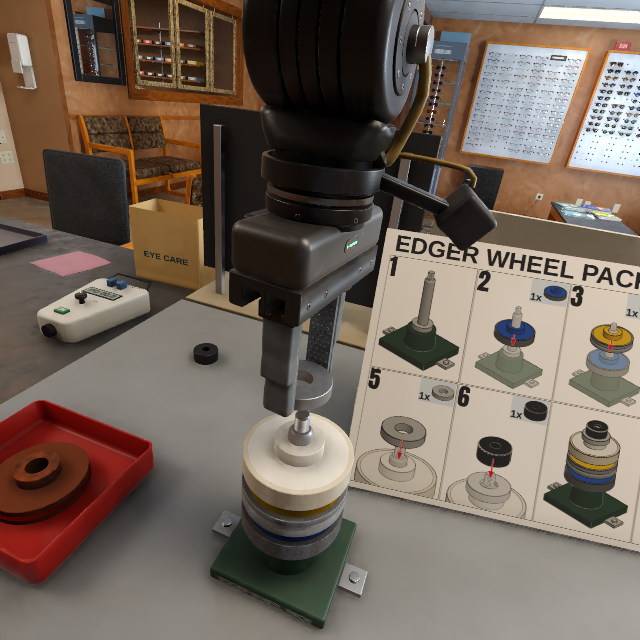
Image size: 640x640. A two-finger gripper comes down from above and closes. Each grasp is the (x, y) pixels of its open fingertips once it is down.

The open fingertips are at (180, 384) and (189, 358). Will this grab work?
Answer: No

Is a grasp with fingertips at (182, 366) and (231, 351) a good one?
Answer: Yes

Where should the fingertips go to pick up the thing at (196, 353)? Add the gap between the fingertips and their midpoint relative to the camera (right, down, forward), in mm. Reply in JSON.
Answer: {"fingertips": [[186, 357], [224, 356]], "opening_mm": 59, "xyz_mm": [-184, 60, 667]}

